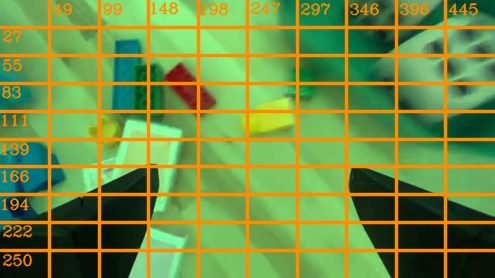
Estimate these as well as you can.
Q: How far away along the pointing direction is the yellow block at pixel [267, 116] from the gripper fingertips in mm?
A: 185
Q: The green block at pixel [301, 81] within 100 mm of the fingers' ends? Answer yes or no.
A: no
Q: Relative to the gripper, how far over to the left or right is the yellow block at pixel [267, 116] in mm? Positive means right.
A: 30
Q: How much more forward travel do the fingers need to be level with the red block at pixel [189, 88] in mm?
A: 223
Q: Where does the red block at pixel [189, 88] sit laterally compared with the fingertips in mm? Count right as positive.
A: -60
